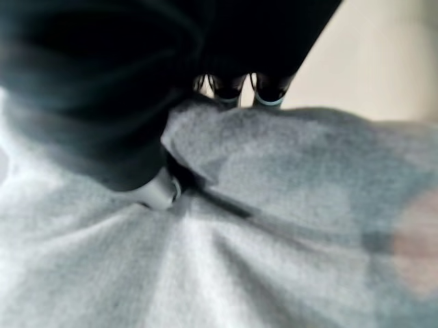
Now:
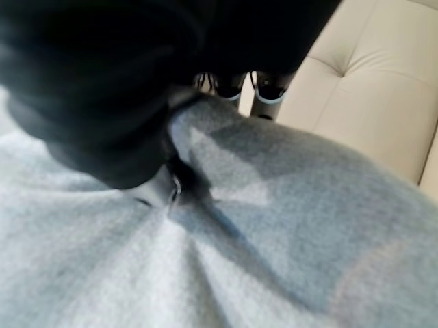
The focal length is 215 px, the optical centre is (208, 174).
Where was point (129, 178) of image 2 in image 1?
on the gripper
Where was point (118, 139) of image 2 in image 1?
on the gripper
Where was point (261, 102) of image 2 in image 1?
on the gripper
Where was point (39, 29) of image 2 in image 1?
on the gripper
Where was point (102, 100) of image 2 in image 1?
on the gripper
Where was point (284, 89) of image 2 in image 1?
on the gripper
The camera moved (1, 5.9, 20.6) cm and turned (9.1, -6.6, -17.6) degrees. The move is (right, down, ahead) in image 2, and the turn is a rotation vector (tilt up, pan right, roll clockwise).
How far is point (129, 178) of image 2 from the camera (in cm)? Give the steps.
Same point in image 1: it moves with the camera, so can't triangulate
Estimated depth: about 7.7 cm
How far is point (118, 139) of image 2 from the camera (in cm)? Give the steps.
Same point in image 1: it moves with the camera, so can't triangulate
Estimated depth: about 6.2 cm
